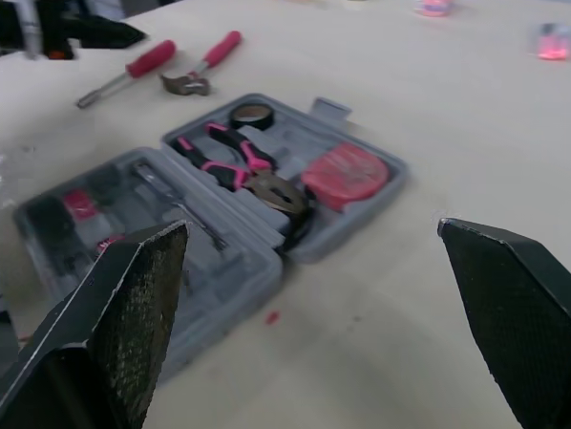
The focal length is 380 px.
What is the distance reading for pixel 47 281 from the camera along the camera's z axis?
0.773ft

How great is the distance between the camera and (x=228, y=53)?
1.660 feet

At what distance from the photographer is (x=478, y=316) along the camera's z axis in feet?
0.28

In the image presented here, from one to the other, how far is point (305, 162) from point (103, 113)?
0.27 m

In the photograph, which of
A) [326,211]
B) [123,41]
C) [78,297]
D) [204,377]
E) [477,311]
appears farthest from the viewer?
[123,41]

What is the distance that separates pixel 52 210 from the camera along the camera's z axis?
294 millimetres

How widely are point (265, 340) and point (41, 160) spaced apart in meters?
0.31

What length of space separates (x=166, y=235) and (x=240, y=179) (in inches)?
7.94

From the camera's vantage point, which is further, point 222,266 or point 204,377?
point 222,266

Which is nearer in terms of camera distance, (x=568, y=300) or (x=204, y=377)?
(x=568, y=300)

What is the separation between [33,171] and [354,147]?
1.016 ft

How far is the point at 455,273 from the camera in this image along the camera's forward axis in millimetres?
96

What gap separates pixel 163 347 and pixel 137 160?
27.1 centimetres

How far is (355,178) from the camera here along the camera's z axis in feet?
0.89

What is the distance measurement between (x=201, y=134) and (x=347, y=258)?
18.6cm

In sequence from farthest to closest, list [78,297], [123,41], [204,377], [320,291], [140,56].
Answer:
[140,56] → [123,41] → [320,291] → [204,377] → [78,297]

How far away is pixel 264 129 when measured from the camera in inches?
13.61

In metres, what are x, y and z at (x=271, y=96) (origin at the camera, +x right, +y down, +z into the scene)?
(-0.016, -0.131, 0.407)

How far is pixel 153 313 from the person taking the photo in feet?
0.25

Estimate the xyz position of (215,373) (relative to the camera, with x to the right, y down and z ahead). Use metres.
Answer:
(-0.038, 0.085, 0.199)

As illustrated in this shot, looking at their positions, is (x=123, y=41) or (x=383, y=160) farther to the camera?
(x=123, y=41)

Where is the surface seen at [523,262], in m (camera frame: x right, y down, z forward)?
(0.044, 0.009, 0.069)

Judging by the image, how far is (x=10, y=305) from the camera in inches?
9.69
